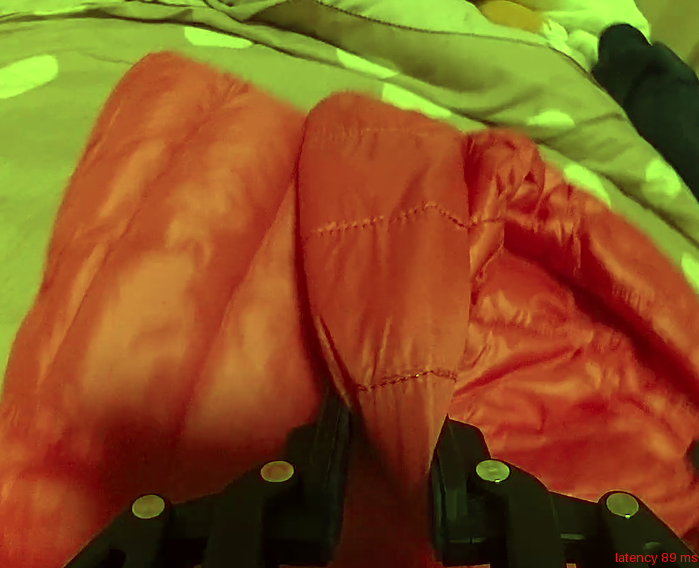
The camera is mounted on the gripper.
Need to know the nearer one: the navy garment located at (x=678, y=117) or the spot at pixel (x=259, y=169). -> spot at pixel (x=259, y=169)
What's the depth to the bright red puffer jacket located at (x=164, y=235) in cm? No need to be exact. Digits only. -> 11
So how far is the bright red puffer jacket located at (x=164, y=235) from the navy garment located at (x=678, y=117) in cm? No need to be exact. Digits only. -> 57
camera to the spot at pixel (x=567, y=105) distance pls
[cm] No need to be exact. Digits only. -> 37
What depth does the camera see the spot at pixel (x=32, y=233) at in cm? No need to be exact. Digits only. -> 17
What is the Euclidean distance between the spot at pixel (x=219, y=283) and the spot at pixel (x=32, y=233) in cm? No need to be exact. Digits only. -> 14
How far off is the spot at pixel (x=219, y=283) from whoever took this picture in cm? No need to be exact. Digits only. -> 12
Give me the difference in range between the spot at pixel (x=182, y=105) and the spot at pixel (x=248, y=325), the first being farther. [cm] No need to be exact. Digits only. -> 3
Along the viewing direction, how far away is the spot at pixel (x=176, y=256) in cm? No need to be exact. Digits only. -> 11
